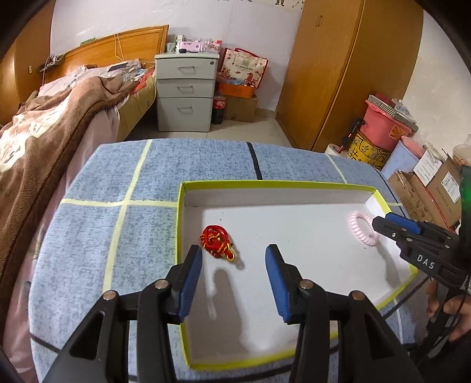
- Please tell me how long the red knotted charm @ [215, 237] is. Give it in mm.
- Approx. 36 millimetres
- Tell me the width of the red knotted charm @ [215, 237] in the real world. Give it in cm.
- Approx. 2.3 centimetres
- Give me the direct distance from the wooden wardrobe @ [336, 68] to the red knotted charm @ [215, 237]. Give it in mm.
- Approx. 1045 millimetres
